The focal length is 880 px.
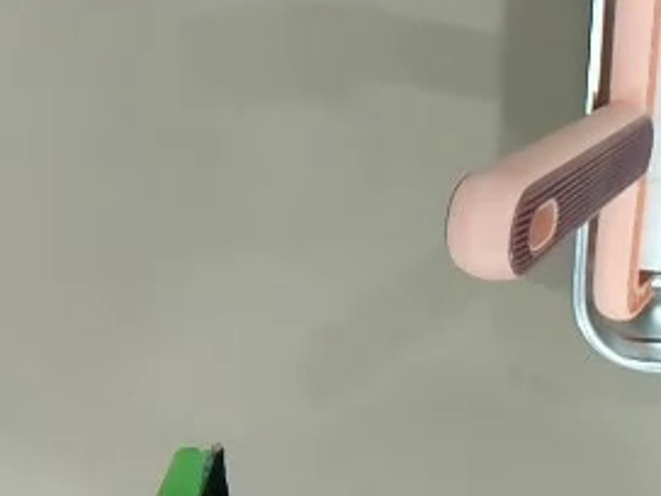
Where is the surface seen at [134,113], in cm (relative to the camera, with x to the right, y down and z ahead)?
(-8.1, -5.4, 35.5)

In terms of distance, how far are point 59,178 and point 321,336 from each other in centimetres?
13.2

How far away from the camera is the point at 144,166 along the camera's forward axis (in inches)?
14.26

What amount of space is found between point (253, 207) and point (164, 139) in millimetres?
46

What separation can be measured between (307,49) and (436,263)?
0.326 feet

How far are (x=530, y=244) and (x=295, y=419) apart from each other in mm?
228

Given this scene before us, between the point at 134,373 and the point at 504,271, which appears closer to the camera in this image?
the point at 504,271

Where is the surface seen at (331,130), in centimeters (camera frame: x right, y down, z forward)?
(0.0, -4.6, 34.2)

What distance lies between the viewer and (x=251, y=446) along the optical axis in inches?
15.80

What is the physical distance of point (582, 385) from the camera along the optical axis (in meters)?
0.362

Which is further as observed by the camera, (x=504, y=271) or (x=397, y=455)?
(x=397, y=455)

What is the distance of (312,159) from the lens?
34.8cm

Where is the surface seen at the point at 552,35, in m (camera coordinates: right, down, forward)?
(0.082, -0.079, 0.314)

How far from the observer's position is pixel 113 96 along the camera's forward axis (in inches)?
13.94

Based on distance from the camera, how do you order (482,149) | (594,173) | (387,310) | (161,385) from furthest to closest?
(161,385)
(387,310)
(482,149)
(594,173)

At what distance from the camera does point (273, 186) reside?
35.5 centimetres

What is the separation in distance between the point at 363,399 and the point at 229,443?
0.070 metres

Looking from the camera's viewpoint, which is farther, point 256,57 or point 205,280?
point 205,280

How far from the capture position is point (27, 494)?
17.35 inches

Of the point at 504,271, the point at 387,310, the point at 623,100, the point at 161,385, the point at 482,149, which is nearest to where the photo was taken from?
the point at 504,271

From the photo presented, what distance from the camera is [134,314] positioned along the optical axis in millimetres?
388

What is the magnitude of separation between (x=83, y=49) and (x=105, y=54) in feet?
0.033

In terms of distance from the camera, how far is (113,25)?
1.127ft
